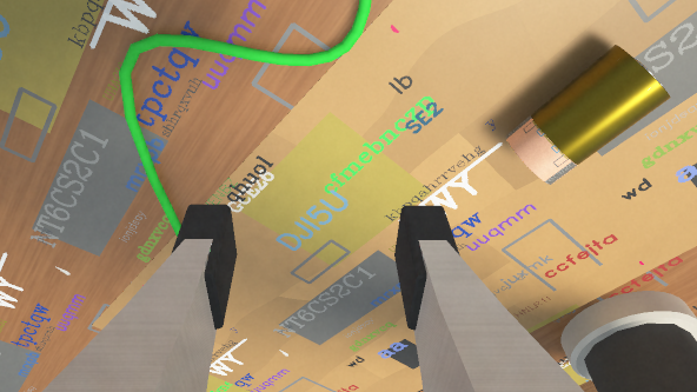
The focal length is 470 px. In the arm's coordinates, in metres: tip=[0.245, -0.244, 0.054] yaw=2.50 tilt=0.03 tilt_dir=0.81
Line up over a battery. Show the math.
Battery: pixel (586, 114)
Spot straight below the gripper: (317, 45)
Offset right in the picture ≈ 0.119 m
Offset up in the picture ≈ -0.019 m
Picture right, in the arm's axes = (cos(yaw), sin(yaw)) = (cos(2.50), sin(2.50)) = (-0.801, 0.598)
Picture up, in the arm's axes = (-sin(yaw), cos(yaw)) = (-0.598, -0.801)
Move = offset right · picture right + offset up · picture up = 0.119 · (-0.801, 0.598) + (-0.019) · (-0.598, -0.801) = (-0.084, 0.086) m
Goal = tip + move = (0.245, -0.244) + (-0.084, 0.086) = (0.161, -0.158) m
Length of the move = √((-0.084)² + 0.086²) = 0.120 m
Lined up before moving (within 0.02 m)? 0.120 ≥ 0.02, so no
